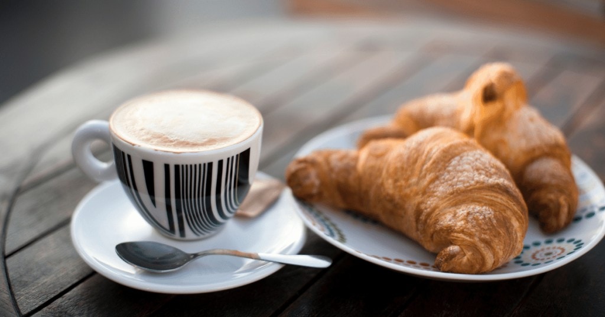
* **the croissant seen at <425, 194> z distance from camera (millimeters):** 522
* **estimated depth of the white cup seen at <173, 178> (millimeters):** 498
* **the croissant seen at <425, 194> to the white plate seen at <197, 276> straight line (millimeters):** 149
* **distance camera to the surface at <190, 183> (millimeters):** 501
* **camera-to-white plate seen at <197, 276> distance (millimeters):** 494
